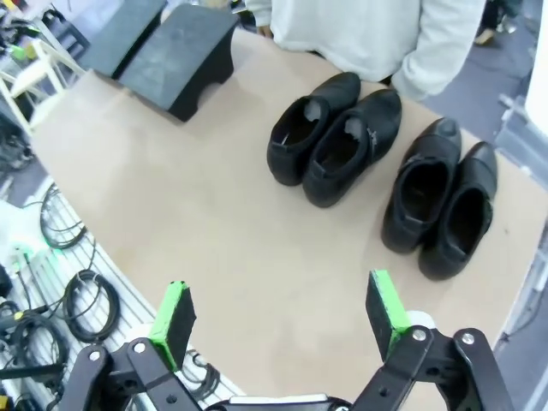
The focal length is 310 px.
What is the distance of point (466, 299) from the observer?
0.407 m

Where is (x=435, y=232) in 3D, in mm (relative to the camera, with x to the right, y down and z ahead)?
(221, 24, 390)

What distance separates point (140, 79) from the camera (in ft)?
1.958

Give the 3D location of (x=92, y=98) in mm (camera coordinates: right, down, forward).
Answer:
(-498, -322, 710)

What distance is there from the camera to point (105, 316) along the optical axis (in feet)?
2.088

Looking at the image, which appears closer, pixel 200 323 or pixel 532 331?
pixel 200 323

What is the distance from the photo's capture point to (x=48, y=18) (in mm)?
1883

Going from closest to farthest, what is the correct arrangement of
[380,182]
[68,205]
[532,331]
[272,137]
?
[272,137] < [380,182] < [68,205] < [532,331]

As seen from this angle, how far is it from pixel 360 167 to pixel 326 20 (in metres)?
0.322

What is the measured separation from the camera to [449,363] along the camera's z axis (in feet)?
0.261

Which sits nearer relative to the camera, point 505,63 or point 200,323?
point 200,323

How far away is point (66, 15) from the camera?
2.243 metres

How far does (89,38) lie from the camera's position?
1986mm

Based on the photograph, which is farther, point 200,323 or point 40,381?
point 40,381

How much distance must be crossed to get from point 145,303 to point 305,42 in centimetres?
67.3

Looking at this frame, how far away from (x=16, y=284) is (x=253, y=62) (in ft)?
3.038

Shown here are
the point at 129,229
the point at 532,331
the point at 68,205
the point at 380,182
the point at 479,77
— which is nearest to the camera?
the point at 380,182

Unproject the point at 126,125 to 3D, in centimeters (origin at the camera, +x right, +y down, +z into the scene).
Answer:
(-34.1, -20.7, 64.1)

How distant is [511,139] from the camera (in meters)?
1.320

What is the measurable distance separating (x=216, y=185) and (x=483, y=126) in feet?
5.270

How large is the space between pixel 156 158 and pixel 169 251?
20.0 cm

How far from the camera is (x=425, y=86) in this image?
21.09 inches

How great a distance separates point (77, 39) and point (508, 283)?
118.05 inches
